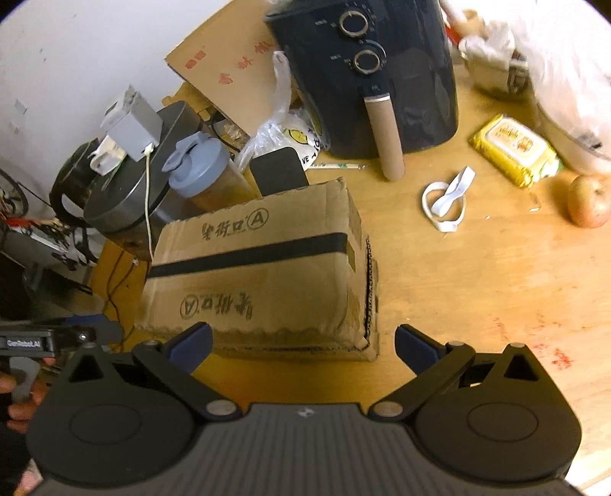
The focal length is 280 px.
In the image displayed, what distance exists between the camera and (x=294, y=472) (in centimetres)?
3.8

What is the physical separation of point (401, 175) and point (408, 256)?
120 millimetres

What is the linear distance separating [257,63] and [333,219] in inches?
18.85

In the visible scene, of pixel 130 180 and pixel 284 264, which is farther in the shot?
pixel 130 180

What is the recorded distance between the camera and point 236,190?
38.1cm

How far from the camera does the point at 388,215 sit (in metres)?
0.384

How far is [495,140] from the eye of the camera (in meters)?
0.335

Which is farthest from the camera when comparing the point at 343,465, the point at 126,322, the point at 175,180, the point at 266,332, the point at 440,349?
the point at 126,322

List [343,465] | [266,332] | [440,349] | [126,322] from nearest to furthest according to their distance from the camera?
1. [343,465]
2. [440,349]
3. [266,332]
4. [126,322]

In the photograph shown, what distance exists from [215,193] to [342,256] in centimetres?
23.6

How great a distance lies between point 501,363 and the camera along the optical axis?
66 mm

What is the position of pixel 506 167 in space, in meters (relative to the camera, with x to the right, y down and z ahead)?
(0.285, -0.128, 0.319)

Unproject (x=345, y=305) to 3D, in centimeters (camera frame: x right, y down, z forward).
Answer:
(2.4, 3.2, 18.1)

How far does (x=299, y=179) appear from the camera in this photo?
1.097 ft

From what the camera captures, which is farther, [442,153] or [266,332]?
[442,153]

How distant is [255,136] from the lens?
0.421 m

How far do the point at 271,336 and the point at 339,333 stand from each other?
0.049m

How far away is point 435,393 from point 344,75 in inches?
13.96

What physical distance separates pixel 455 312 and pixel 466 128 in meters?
0.323

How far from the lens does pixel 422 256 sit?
0.336 m

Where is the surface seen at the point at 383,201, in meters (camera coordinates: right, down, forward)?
(0.109, -0.081, 0.398)

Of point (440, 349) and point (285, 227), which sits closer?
point (440, 349)

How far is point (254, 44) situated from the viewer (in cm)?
46.3
